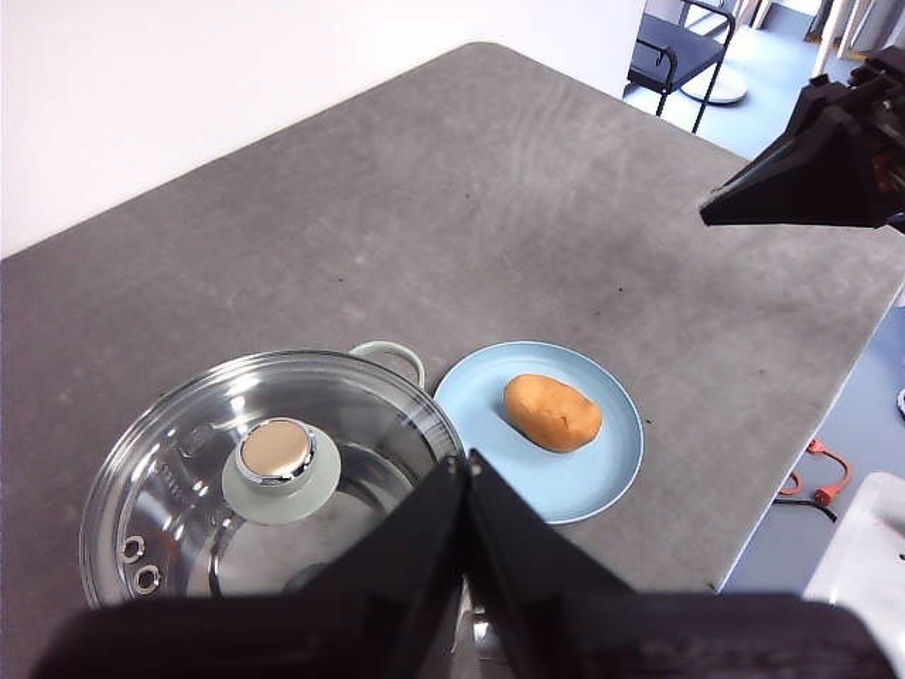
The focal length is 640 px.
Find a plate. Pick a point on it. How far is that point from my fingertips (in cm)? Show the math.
Where the fingertips would meet: at (462, 470), depth ≈ 13.3 cm
Plate: at (567, 487), depth ≈ 58.8 cm
Ahead = object depth − fingertip depth = 58.8 − 13.3 = 45.5 cm
Right of the fingertips ≈ 9.6 cm
Down from the fingertips ≈ 10.8 cm
Straight-line distance = √(ahead² + right² + down²) = √(45.5² + 9.6² + 10.8²) = 47.7 cm
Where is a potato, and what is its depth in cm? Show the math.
Pixel: (547, 410)
Edge pixels: (504, 390), (595, 436)
Size in pixels = √((595 − 504)² + (436 − 390)²) = 102 px
Actual size ≈ 9.3 cm
Depth = focal length × actual size / size in pixels = 640 × 9.3 / 102 = 58.4 cm
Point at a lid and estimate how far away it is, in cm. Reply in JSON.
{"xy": [252, 474], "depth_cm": 37.5}
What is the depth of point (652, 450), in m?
0.622
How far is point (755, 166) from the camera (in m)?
0.343
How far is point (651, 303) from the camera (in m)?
0.756
